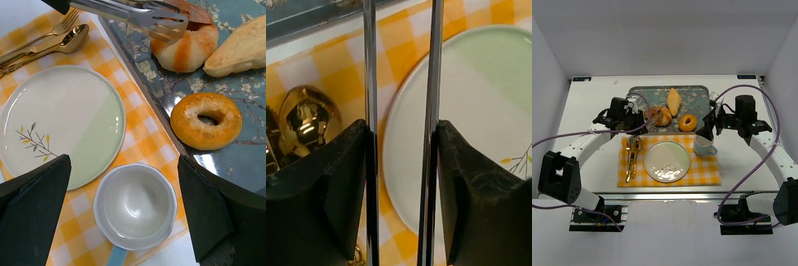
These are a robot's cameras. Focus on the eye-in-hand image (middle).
<question>How far would the fingers have to move in a straight line to touch the plate seen at 486,112? (Unit: cm)</question>
<answer>15.8</answer>
<question>How far would the fingers have to move in a straight line to touch the checked cloth seen at 403,42? (Unit: cm)</question>
<answer>11.3</answer>
